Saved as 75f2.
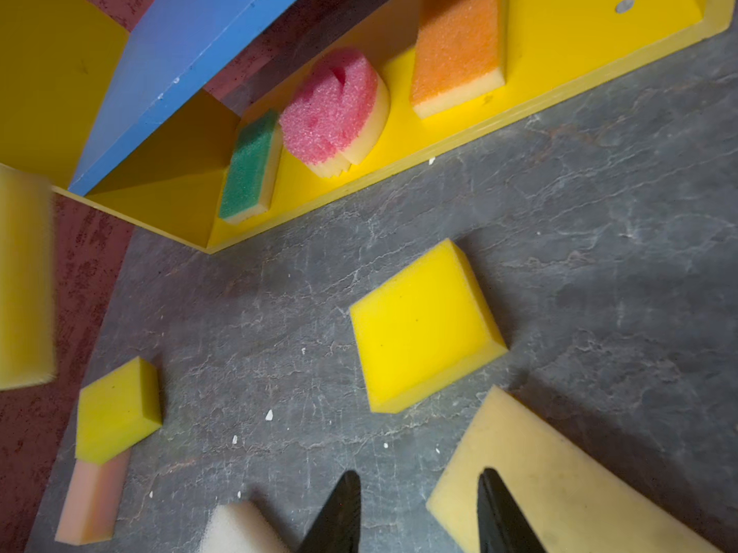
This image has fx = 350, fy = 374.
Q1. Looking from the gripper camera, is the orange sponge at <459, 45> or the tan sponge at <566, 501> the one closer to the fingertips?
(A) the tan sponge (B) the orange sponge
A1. A

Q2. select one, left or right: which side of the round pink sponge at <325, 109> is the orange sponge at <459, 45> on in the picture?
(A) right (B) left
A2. A

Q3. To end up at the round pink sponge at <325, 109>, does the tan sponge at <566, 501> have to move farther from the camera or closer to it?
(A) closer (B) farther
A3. B

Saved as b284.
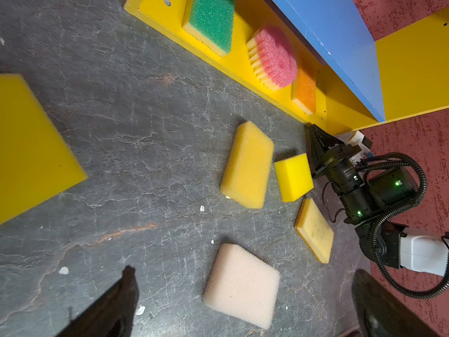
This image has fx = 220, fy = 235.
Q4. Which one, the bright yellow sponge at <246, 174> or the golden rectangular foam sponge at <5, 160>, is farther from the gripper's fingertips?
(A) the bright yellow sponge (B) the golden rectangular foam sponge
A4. A

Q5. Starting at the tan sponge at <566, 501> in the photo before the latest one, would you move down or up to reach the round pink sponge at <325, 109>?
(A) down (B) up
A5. B

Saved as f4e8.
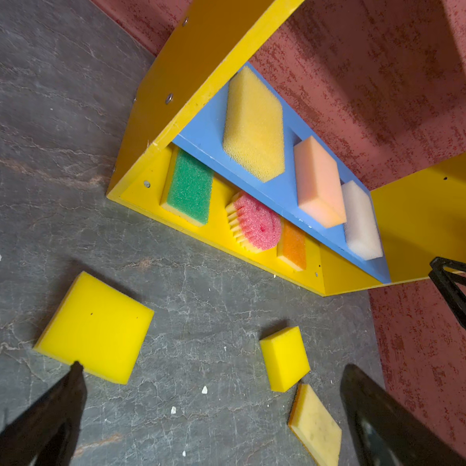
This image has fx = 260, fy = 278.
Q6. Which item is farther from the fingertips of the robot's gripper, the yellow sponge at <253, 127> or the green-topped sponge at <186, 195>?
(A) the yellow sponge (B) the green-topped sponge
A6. B

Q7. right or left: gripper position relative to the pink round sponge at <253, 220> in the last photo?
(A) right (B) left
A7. B

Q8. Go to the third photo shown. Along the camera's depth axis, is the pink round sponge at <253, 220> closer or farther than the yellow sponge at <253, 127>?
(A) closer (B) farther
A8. B

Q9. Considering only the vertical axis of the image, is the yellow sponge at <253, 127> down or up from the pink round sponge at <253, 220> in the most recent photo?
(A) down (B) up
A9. B

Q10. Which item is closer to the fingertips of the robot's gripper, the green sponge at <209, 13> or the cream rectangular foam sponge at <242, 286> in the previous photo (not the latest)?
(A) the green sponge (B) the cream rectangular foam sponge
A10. B

